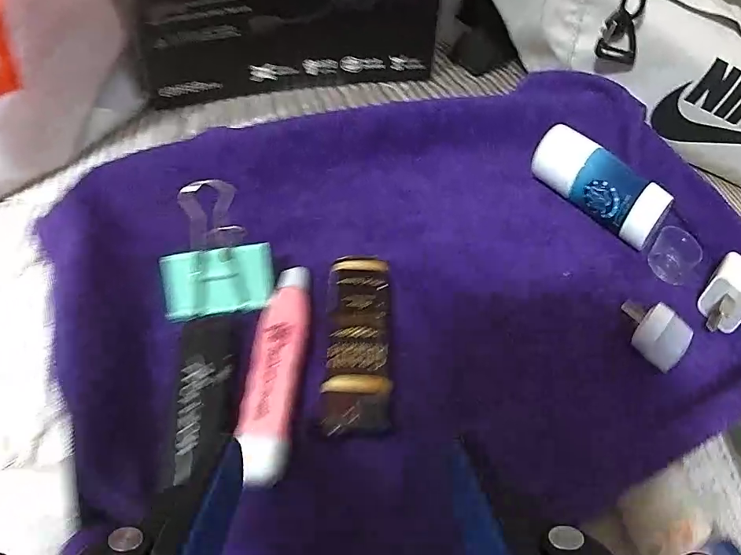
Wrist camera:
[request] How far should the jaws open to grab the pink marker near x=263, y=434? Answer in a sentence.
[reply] I'd estimate 18 mm.
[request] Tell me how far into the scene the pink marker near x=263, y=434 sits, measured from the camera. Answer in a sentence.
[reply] The camera is 153 mm from the pink marker near x=263, y=434.
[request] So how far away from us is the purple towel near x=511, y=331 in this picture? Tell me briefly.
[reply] Estimated at 193 mm.
